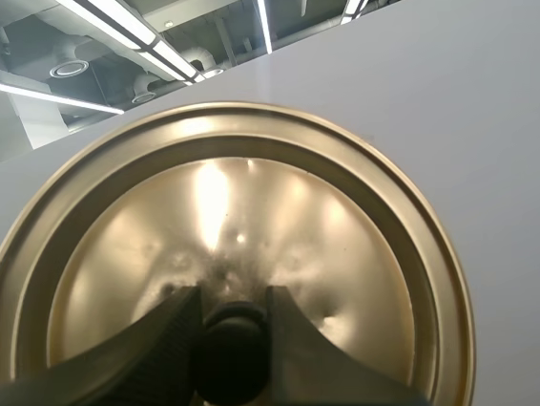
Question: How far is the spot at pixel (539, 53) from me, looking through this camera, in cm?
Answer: 34.8 cm

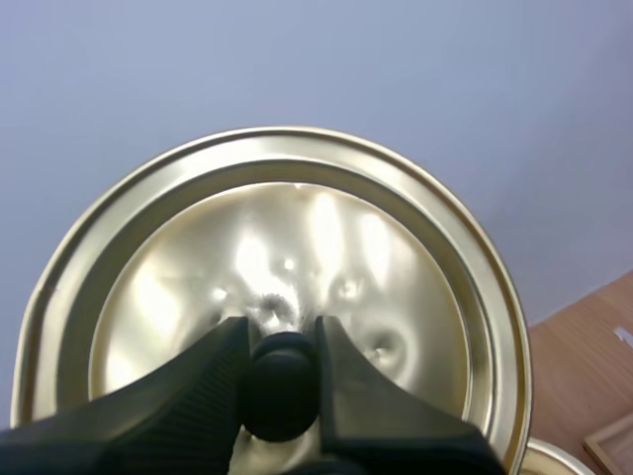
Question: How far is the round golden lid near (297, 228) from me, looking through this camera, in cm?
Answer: 15.4 cm

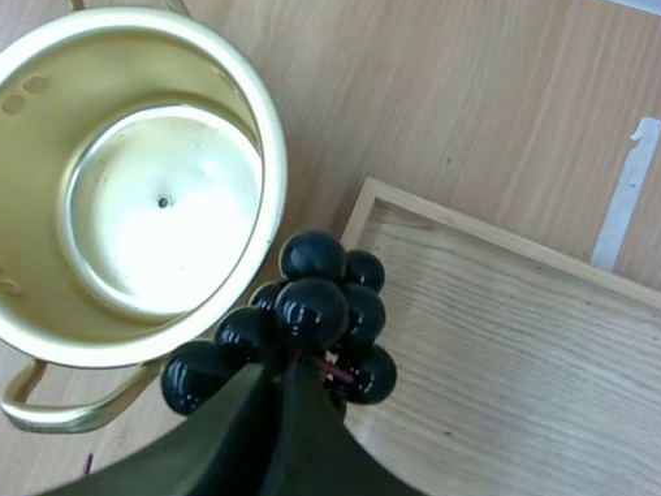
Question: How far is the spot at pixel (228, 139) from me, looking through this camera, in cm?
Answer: 29.1 cm

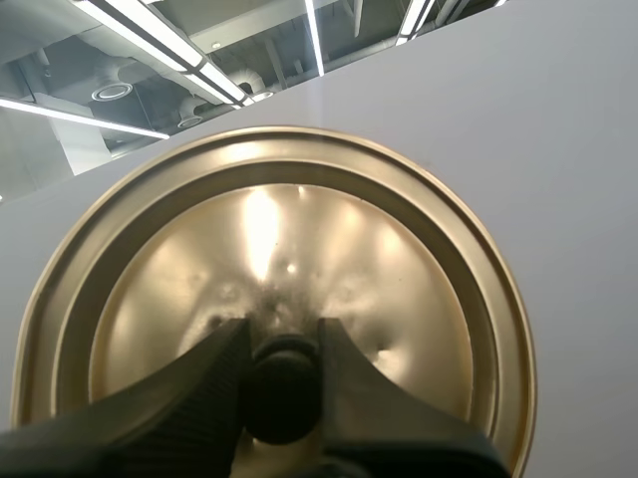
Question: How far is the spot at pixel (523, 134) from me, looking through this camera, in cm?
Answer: 34.4 cm

